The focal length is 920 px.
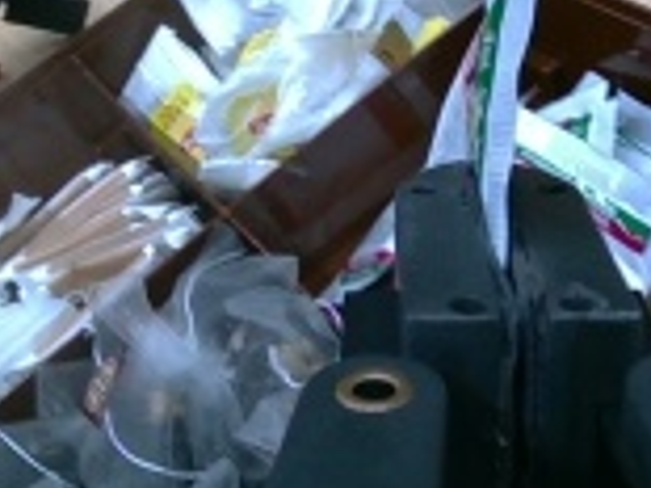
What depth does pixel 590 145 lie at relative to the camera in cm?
23.7

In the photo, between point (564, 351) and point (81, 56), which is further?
point (81, 56)

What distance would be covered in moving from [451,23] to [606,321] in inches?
10.57

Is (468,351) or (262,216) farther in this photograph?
(262,216)

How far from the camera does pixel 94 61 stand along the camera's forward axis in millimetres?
370

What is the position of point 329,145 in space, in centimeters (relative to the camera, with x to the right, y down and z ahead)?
(0.2, -3.2, 29.5)

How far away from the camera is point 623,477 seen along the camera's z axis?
72mm

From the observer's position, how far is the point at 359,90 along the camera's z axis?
0.295 metres

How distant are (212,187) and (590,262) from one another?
23.3cm

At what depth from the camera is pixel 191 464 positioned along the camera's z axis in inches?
9.39

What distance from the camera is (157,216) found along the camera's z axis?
296 mm

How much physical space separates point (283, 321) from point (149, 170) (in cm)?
12.2

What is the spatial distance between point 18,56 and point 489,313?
1.565ft

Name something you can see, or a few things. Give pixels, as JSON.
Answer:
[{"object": "flat packet", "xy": [518, 27]}]

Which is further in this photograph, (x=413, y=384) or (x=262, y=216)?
(x=262, y=216)

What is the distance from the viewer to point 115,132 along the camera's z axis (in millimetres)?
388

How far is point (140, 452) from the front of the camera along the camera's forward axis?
0.238 m

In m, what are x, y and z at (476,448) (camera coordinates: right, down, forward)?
(0.013, 0.018, 0.080)
